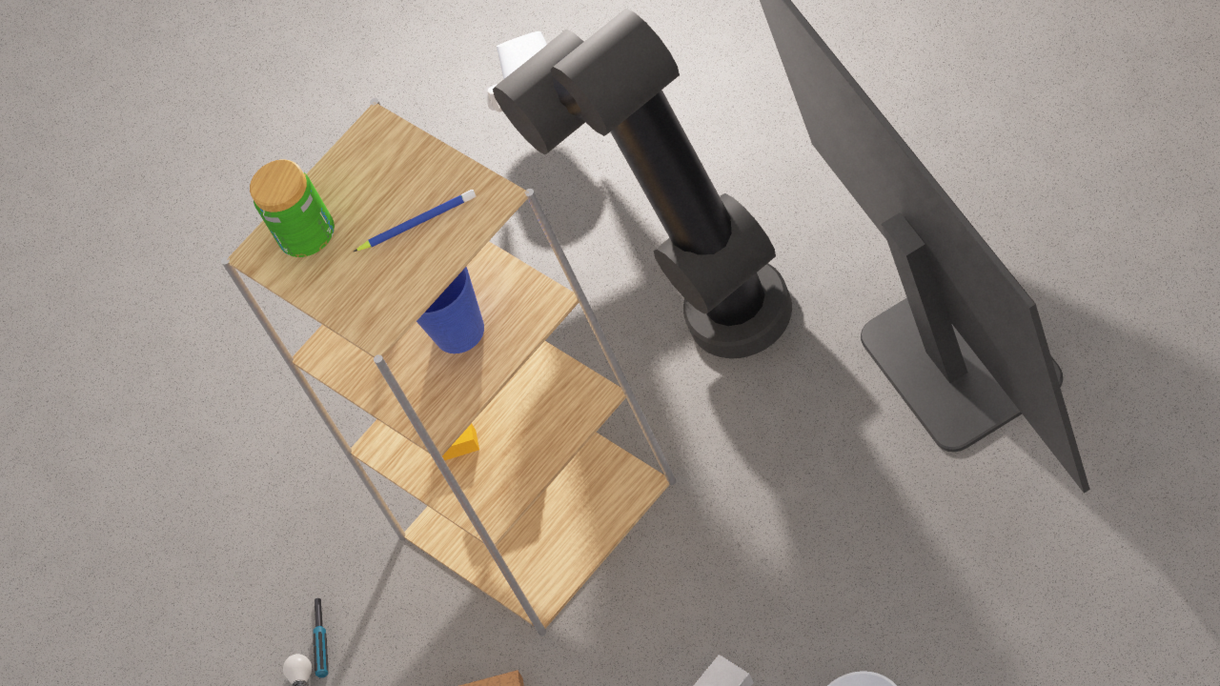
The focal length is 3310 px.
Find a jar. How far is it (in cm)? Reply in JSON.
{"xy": [292, 208], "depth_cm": 340.0}
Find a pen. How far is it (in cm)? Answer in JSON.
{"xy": [417, 220], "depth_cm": 344.4}
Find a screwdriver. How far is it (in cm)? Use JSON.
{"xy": [319, 643], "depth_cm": 390.7}
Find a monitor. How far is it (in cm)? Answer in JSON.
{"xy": [950, 277], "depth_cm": 364.3}
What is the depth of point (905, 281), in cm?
375.7
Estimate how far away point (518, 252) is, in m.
4.164
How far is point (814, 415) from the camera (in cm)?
391.5
